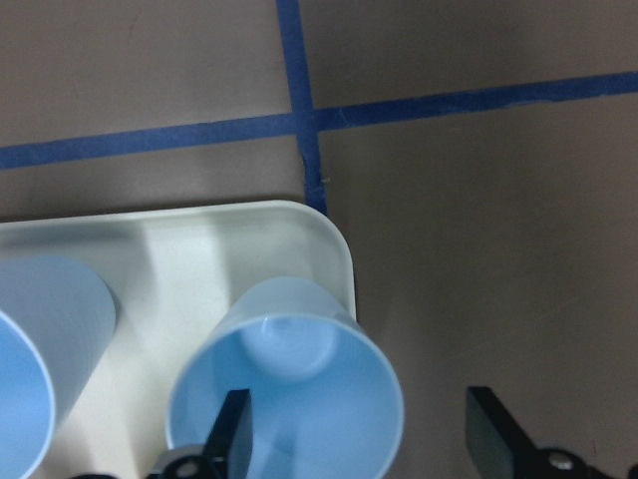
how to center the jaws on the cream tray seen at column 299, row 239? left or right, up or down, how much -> 2.3cm to the left, 5.2cm up
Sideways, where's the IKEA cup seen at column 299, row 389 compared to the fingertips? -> 2.3cm to the left
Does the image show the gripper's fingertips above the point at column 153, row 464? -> Yes
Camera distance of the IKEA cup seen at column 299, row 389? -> Around 22.1cm
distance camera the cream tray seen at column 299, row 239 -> Around 21.9cm
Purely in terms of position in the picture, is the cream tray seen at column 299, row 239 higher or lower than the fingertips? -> Higher
